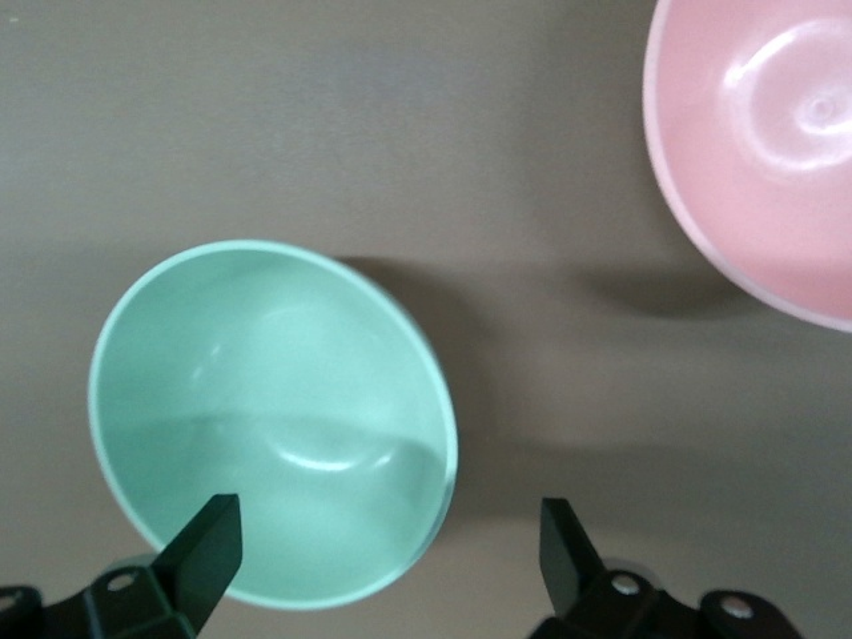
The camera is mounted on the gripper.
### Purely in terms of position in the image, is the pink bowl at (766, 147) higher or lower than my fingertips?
higher

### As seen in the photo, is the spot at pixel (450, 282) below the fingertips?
no

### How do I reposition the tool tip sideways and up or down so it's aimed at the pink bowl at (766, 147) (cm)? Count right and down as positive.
(12.0, -11.5)

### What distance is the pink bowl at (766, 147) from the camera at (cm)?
16.5

